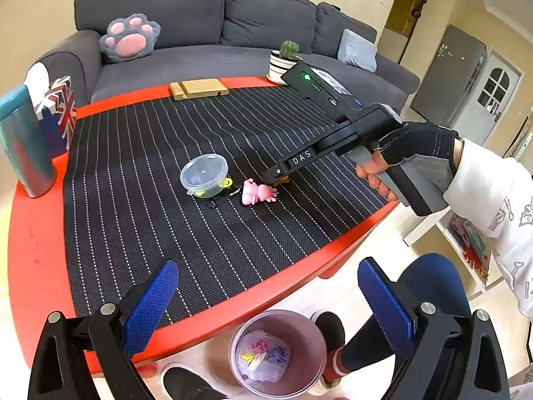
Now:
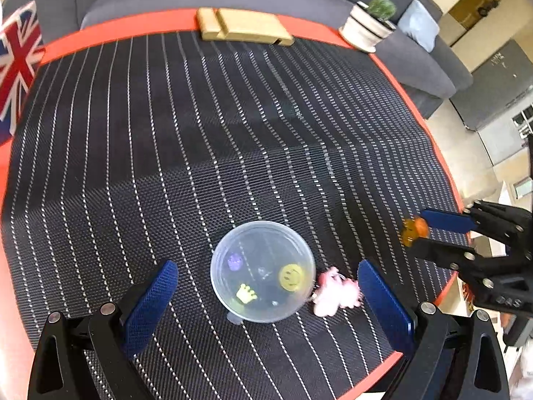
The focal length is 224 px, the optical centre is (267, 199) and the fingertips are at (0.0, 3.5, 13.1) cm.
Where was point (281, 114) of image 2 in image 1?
[221, 127]
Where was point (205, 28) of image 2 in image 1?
[175, 94]
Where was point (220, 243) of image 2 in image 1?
[184, 167]
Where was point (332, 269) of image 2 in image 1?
[249, 179]
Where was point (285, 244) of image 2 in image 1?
[215, 161]
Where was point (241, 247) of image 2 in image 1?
[194, 165]
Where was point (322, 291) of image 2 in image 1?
[244, 189]
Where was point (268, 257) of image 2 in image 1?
[206, 166]
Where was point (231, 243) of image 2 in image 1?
[189, 165]
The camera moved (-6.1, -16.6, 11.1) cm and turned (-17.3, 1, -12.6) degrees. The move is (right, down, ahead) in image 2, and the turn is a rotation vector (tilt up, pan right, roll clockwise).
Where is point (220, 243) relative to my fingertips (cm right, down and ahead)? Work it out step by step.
In image 1: (184, 167)
Lens distortion: small
With the camera's turn undone = (184, 167) rotated by (17.3, -1, 12.6) degrees = (188, 72)
Disparity in y = 72 − 243 = -171 px
Pixels from centre = 72 − 199 = -127 px
Depth = (focal length × move down − pixels from centre × move ahead) / disparity = (224 × (-16.6) − (-127) × 11.1) / (-171) = (-3718.4 − (-1409.7)) / (-171) = -2308.7 / (-171) = 13.5 cm
Right of the camera = (x − centre x) × depth / focal length = (220 − 267) × 13.5 / 224 = -2.8 cm
Down from the camera = (y − centre y) × depth / focal length = (243 − 199) × 13.5 / 224 = 2.7 cm
Offset = (right, down, depth) − fingertips = (-2.8, 2.7, 13.5) − (0.0, 3.5, 13.1) = (-2.8, -0.8, 0.4) cm
Is that point where the fingertips would close? maybe
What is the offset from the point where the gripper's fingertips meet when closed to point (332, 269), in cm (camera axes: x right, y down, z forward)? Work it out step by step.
In image 1: (249, 179)
Lens distortion: small
With the camera's turn undone = (249, 179) rotated by (17.3, -1, 12.6) degrees = (257, 103)
Disparity in y = 103 − 269 = -166 px
Pixels from centre = 103 − 199 = -96 px
Depth = (focal length × move down − pixels from centre × move ahead) / disparity = (224 × (-16.6) − (-96) × 11.1) / (-166) = (-3718.4 − (-1065.6)) / (-166) = -2652.8 / (-166) = 16.0 cm
Right of the camera ≈ 5.0 cm
Down from the camera ≈ 5.3 cm
Offset = (right, down, depth) − fingertips = (5.0, 5.3, 16.0) − (0.0, 3.5, 13.1) = (5.0, 1.8, 2.9) cm
Is that point where the fingertips would close? no
